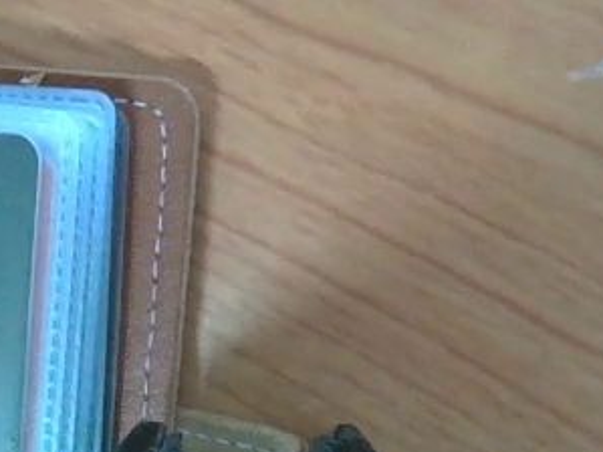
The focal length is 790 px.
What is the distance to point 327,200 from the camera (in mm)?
96

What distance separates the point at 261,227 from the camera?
98 millimetres

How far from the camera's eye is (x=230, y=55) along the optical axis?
96mm

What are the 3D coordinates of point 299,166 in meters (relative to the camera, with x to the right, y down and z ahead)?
(0.000, -0.007, 0.096)

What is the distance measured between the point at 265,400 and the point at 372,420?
1.3 centimetres

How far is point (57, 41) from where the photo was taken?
0.099 m

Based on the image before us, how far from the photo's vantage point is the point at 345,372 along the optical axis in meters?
0.098

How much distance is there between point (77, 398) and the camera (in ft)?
0.322

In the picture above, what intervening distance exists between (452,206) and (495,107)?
0.040 ft

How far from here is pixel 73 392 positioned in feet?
0.321

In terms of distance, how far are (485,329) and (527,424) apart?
1.2 cm

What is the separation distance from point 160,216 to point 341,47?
1.20 inches

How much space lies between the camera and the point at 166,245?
98 mm

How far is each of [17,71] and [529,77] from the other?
0.064 metres

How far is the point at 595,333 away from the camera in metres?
0.092

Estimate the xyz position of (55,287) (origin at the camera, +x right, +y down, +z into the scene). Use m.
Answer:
(-0.030, 0.008, 0.096)

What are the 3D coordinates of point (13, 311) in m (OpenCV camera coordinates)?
(-0.036, 0.011, 0.096)
